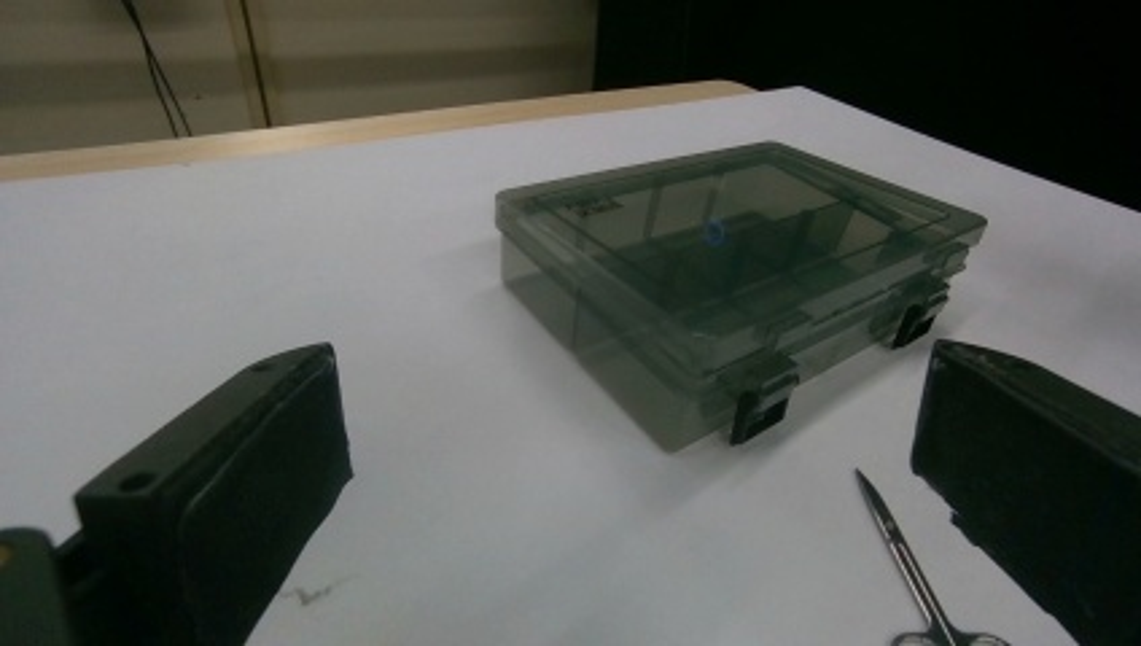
Give the depth of the box seen at (719, 267) relative to the camera. I need it in millimeters. Just the number. 281
In the real world, how wide is the box seen at (719, 267)? I need it in millimeters. Just the number. 198
